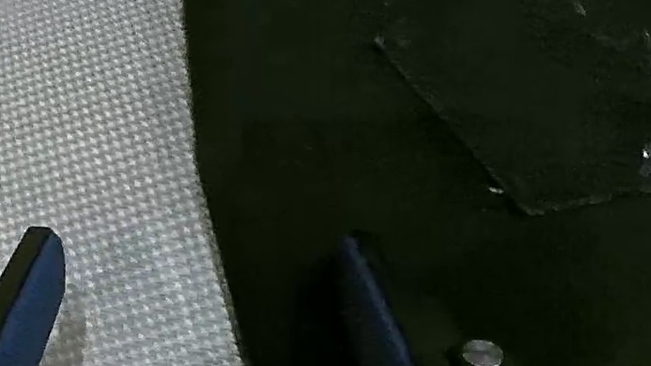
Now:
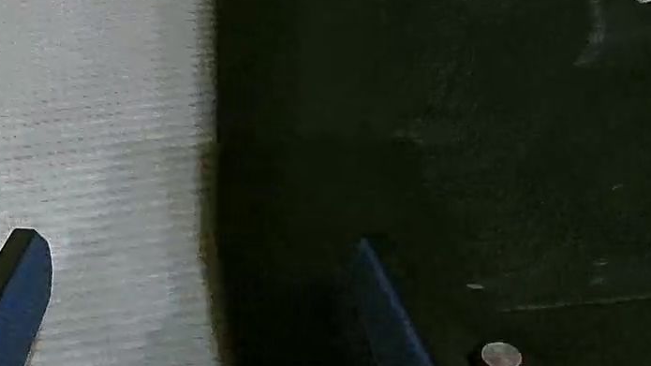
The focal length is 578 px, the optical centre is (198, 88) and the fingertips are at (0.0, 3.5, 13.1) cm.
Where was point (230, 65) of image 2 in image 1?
[188, 4]
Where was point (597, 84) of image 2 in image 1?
out of view
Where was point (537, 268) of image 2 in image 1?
[562, 162]
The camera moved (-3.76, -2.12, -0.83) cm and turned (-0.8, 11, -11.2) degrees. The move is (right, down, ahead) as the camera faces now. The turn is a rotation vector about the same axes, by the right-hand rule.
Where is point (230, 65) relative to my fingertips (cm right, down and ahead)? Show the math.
In image 1: (188, 4)
Lens distortion: small
With the camera's turn undone = (188, 4) rotated by (0.8, -11, 11.2) degrees = (94, -17)
Parallax in x = 94 - 230 = -136 px
Pixels from centre = 94 - 198 = -104 px
Depth = (focal length × move right - pixels from centre × move ahead) / parallax = (578 × (-3.76) - (-104) × (-0.83)) / (-136) = (-2173.28 - 86.32) / (-136) = -2259.6 / (-136) = 16.6 cm
Right of the camera = (x - centre x) × depth / focal length = (230 - 198) × 16.6 / 578 = 0.9 cm
Down from the camera = (y - centre y) × depth / focal length = (65 - 88) × 16.6 / 578 = -0.7 cm
Offset = (right, down, depth) - fingertips = (0.9, -0.7, 16.6) - (0.0, 3.5, 13.1) = (0.9, -4.2, 3.5) cm
If I closed now, would that point be between the fingertips? no
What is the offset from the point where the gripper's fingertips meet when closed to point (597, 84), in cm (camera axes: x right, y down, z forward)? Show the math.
In image 1: out of view, so can't triangulate
Estimated depth ≈ 15.7 cm
Right of the camera ≈ 13.1 cm
Down from the camera ≈ -0.1 cm
Offset = (right, down, depth) - fingertips = (13.1, -0.1, 15.7) - (0.0, 3.5, 13.1) = (13.1, -3.6, 2.6) cm
If I closed now, would that point be between the fingertips? no
